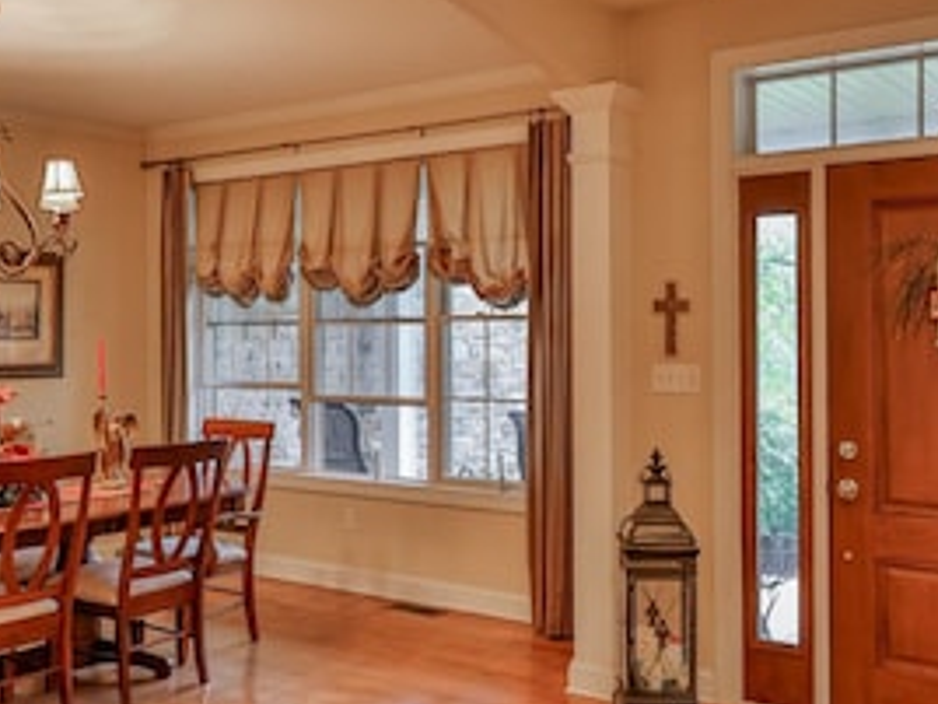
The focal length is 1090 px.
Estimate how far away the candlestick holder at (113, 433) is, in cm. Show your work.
Edge pixels: (106, 397), (106, 479)
Physical span ≈ 34.6 cm
Span in pixels = 479 − 397 = 82 px
Depth = focal length × physical span ÷ span in pixels = 1090 × 34.6 ÷ 82 = 459.9 cm
